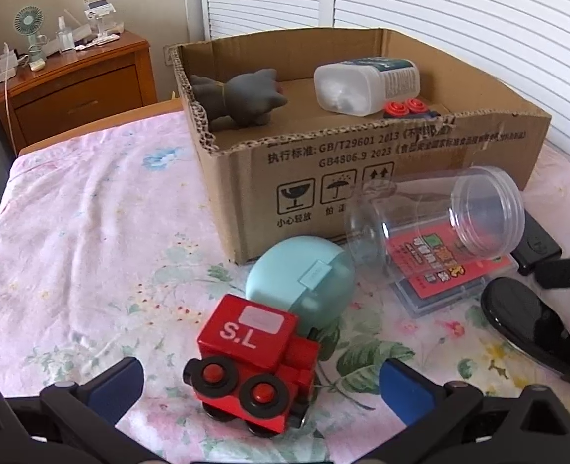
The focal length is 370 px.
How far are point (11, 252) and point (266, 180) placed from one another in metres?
0.199

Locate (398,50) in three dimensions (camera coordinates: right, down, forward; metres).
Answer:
(0.133, -0.215, 0.383)

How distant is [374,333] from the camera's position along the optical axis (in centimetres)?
17.8

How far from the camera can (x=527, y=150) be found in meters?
0.230

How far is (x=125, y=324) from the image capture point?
17.8 centimetres

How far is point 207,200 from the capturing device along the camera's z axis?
0.834 ft

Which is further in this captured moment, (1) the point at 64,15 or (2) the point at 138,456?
(1) the point at 64,15

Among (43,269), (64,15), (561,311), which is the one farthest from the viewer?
(64,15)

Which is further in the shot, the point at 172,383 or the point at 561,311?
the point at 561,311

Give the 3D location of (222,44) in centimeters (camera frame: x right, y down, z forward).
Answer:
(-6.1, -19.5, 34.4)

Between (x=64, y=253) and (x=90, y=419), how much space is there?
0.608 feet

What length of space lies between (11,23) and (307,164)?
1357 millimetres

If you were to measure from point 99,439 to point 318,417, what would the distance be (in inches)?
4.23

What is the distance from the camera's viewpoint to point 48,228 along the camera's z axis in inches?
9.33

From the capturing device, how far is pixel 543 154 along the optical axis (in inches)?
12.78

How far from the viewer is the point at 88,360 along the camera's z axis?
6.34 inches

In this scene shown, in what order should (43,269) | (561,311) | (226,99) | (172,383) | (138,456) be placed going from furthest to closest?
(226,99) > (43,269) > (561,311) > (172,383) > (138,456)

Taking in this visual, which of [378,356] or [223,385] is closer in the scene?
[223,385]

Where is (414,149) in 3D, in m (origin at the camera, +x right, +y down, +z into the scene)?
(0.072, -0.047, 0.194)

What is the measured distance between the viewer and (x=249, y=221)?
0.187 metres

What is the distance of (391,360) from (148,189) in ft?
0.701

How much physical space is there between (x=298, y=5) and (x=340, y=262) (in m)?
0.874

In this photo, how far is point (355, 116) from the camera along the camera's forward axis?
308 mm
